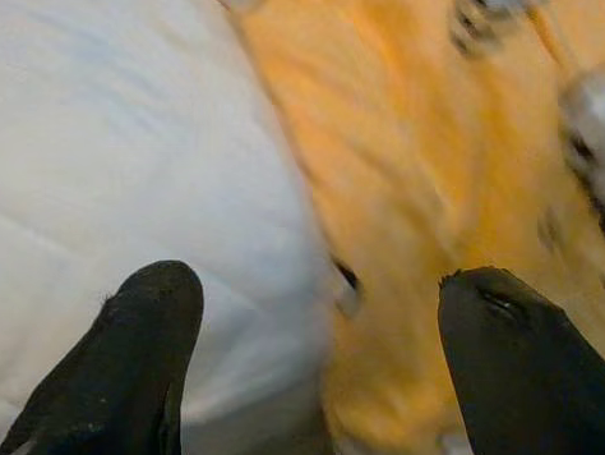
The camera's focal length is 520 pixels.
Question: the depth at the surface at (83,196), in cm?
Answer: 29.8 cm

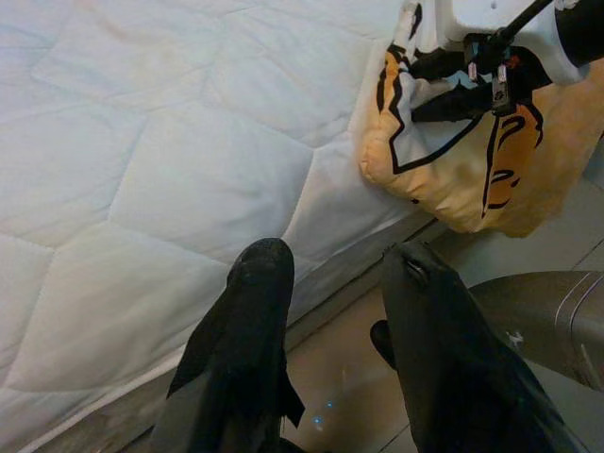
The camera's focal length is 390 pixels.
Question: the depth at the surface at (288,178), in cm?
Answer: 28.5 cm

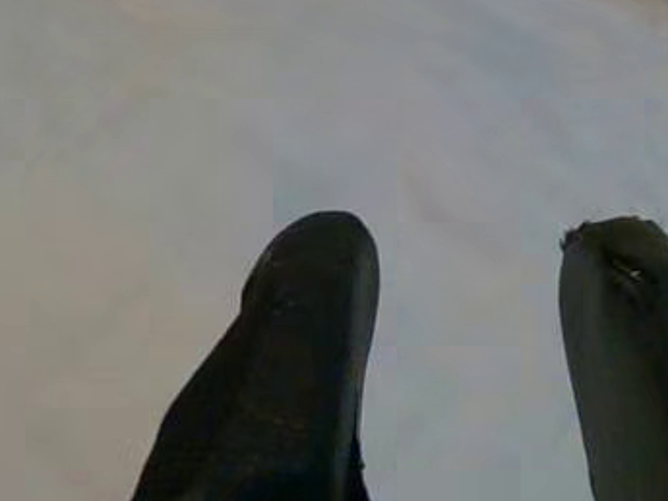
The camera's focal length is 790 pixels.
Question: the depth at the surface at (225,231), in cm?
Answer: 33.6 cm

